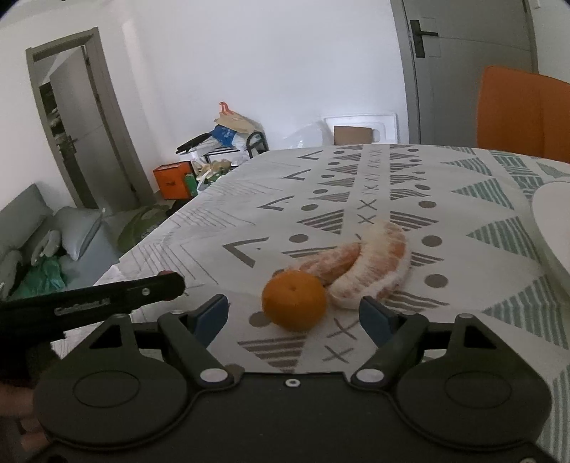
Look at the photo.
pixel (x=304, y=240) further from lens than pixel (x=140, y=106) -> No
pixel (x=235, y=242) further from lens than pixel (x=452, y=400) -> Yes
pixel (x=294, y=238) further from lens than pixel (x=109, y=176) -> No
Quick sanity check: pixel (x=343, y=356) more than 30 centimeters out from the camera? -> No
